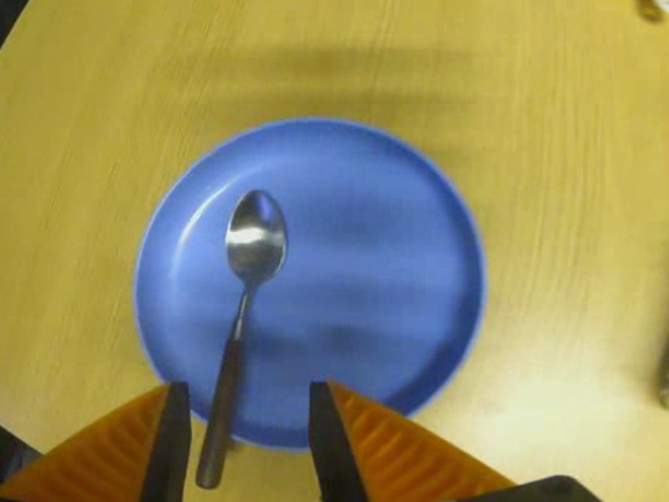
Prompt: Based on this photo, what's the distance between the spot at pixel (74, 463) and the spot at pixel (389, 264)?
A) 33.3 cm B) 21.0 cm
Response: B

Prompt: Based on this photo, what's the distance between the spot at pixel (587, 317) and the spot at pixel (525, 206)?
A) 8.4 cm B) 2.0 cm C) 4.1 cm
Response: A

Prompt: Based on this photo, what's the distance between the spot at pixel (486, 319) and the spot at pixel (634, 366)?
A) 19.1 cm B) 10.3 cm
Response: B

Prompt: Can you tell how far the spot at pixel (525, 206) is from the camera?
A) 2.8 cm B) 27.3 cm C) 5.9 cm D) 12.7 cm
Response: B

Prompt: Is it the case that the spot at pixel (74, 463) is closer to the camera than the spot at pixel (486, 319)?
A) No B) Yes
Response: B

